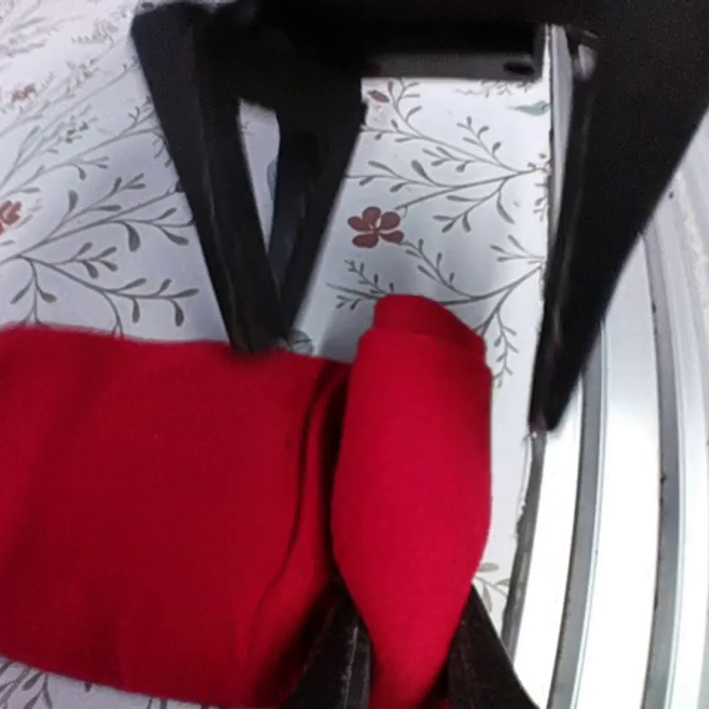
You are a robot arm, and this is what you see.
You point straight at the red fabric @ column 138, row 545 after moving 58 mm left and 9 mm up.
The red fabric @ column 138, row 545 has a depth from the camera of 92 mm.
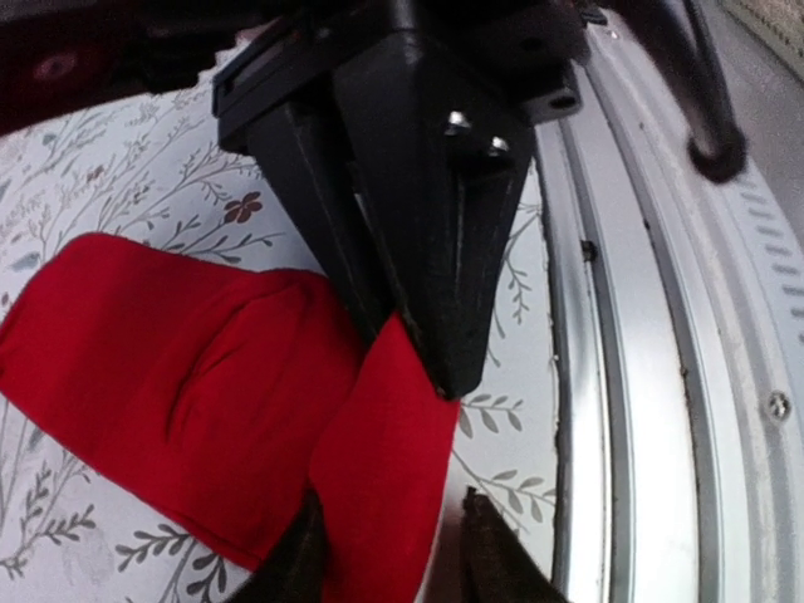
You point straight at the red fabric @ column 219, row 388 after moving 52 mm left and 14 mm up.
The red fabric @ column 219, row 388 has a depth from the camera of 114 mm.
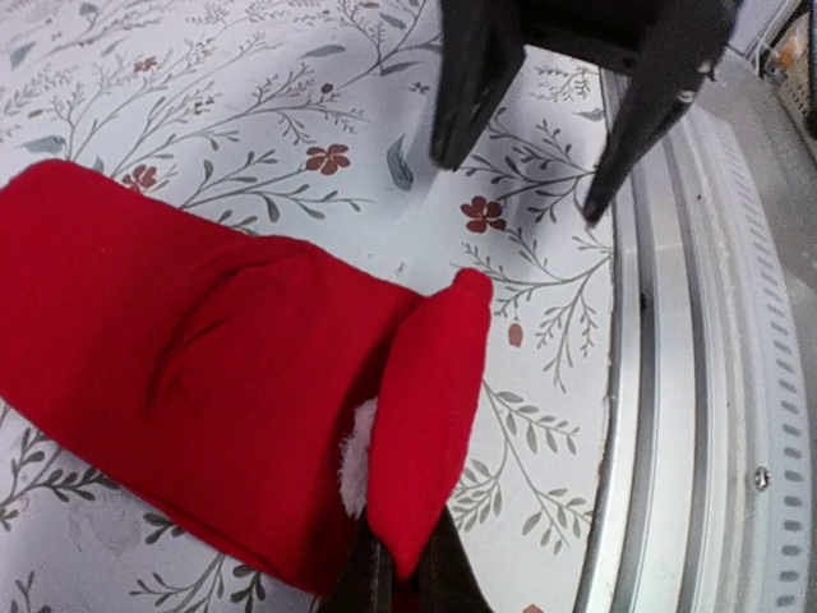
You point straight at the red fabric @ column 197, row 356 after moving 55 mm left and 29 mm up.
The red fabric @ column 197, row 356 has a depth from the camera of 105 mm.
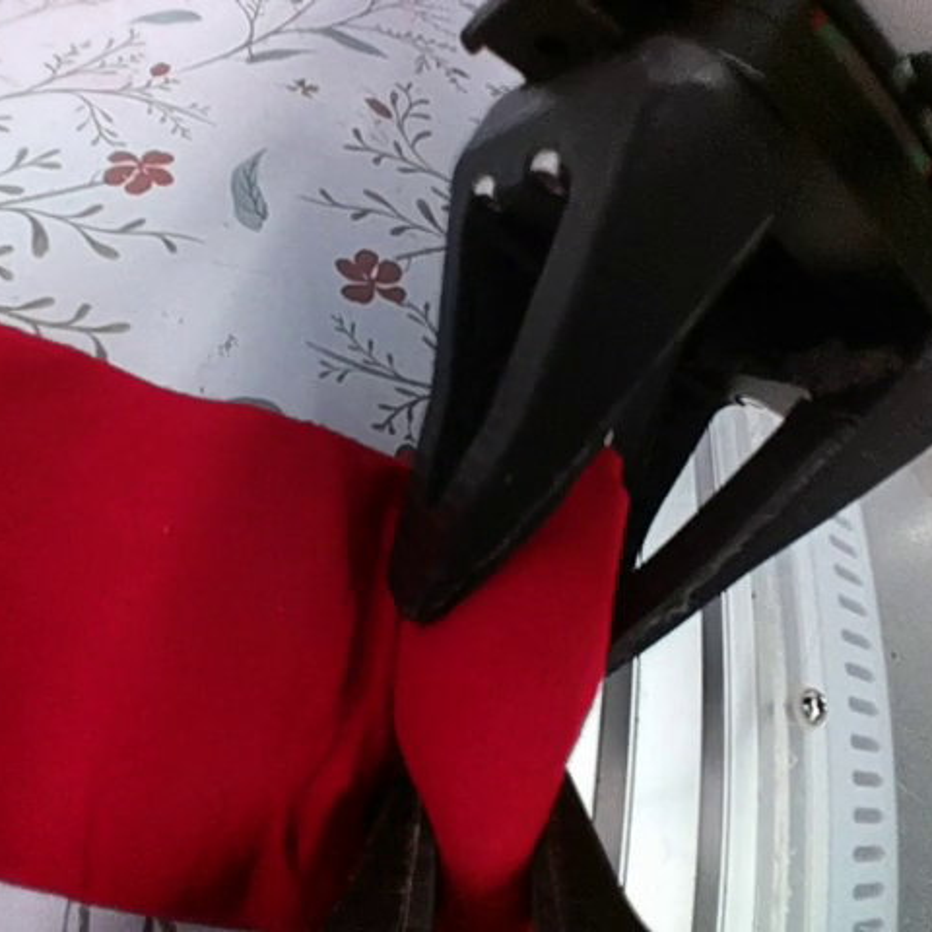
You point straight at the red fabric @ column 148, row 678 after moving 49 mm left and 22 mm up.
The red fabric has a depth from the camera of 85 mm.
